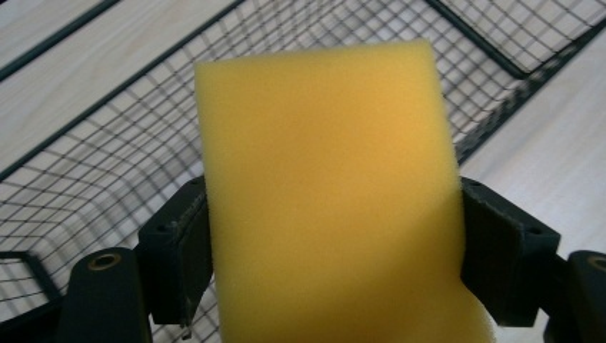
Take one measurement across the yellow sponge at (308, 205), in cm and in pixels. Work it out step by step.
Actual span ≈ 6.6 cm
Edges: (210, 215), (459, 190)
Span in the image = √((459 - 210)² + (215 - 190)²) = 250 px
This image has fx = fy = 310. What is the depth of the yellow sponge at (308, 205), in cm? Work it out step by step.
Distance = focal length · actual span / span in the image = 310 · 6.6 / 250 = 8.2 cm
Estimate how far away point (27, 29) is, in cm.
26.2
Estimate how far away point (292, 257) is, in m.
0.077
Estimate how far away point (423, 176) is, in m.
0.081
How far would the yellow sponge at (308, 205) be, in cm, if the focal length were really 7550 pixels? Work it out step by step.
Distance = focal length · actual span / span in the image = 7550 · 6.6 / 250 = 199.3 cm
